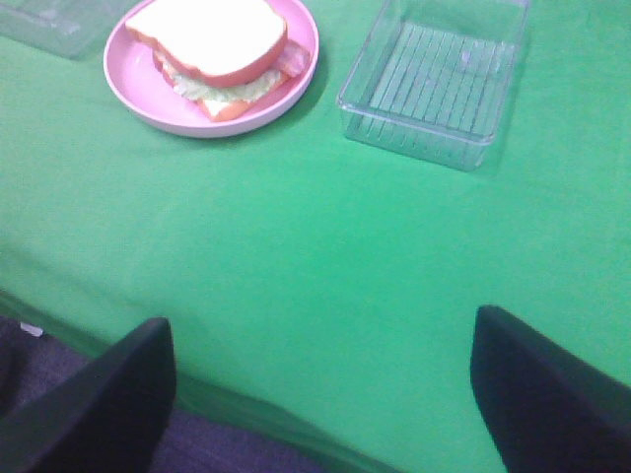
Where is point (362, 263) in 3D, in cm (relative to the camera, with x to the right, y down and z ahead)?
(3.7, 3.5, 38.5)

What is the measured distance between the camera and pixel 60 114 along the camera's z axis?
479 mm

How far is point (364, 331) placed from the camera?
35.6cm

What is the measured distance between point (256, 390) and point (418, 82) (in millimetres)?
326

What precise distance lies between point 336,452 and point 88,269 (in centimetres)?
23.2

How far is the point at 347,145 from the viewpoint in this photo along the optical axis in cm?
44.9

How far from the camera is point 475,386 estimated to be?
11.9 centimetres

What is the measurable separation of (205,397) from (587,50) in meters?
0.485

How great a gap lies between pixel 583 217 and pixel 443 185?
0.112 metres

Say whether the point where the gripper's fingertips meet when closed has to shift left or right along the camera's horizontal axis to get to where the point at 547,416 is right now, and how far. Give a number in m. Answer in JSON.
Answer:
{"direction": "right", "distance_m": 0.040}

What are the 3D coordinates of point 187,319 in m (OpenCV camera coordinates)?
(-0.094, 0.075, 0.365)

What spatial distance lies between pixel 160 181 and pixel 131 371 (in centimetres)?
35.8

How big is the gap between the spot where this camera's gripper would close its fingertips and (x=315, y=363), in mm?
236

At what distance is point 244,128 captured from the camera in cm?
43.8

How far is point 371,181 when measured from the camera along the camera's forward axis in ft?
1.400

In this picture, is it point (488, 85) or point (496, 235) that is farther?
point (488, 85)

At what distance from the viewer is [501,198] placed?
16.30 inches

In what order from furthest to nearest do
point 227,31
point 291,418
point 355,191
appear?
1. point 227,31
2. point 355,191
3. point 291,418

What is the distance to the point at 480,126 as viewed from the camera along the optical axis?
45.4 centimetres

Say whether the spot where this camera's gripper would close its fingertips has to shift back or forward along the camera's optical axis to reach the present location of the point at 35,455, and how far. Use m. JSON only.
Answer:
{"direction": "back", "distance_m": 0.055}

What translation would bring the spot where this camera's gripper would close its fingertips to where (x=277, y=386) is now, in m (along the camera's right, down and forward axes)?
(-0.026, 0.083, 0.217)

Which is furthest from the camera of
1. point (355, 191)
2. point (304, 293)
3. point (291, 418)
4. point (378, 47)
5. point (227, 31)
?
point (378, 47)

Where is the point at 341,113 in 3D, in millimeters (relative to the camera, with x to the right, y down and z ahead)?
(22, -91, 425)

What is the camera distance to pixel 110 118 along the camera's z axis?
474mm

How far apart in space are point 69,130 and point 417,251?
0.339 meters

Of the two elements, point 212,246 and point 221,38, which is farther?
point 221,38
